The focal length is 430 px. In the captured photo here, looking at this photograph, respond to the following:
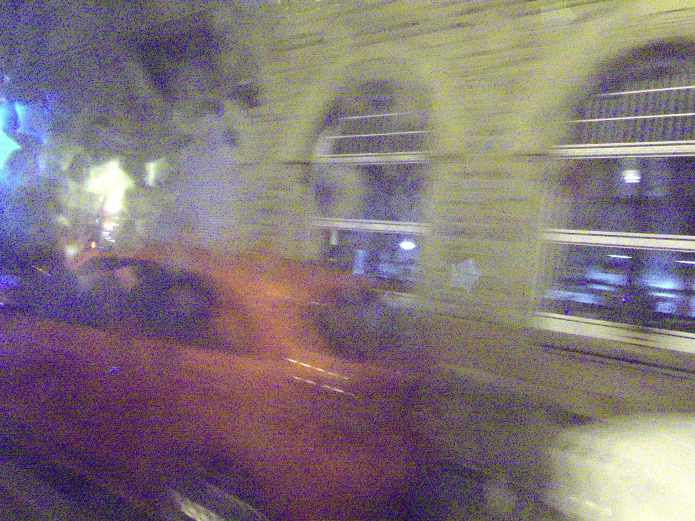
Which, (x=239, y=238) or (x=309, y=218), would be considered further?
(x=239, y=238)

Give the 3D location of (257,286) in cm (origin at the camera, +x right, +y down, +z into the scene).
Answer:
(-43, 12, 205)

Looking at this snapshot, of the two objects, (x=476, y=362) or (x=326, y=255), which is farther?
(x=326, y=255)

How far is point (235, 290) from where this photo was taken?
6.78 ft

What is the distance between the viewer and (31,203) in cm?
1183

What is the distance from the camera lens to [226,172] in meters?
7.60

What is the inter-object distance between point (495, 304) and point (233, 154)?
508cm

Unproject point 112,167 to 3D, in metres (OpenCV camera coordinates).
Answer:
(-5.24, -1.98, 9.52)

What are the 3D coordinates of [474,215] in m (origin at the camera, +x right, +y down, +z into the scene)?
(1.50, -0.51, 5.12)

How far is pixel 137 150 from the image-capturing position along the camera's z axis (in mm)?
8247

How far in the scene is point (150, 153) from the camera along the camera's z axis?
8291 millimetres

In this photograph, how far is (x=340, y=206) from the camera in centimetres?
679

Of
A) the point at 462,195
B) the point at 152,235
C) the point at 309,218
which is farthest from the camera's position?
the point at 152,235

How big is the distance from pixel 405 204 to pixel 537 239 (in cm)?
1262

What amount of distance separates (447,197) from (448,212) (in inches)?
6.9

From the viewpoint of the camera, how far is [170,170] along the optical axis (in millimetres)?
8126

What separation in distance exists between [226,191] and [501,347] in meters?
5.25

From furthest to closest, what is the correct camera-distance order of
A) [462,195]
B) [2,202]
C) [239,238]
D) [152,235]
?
1. [2,202]
2. [152,235]
3. [239,238]
4. [462,195]

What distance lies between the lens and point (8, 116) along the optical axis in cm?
1164

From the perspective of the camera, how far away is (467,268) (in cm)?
511

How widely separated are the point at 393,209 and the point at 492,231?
12648 mm

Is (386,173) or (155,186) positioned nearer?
(386,173)

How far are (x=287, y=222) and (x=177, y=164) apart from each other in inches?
125
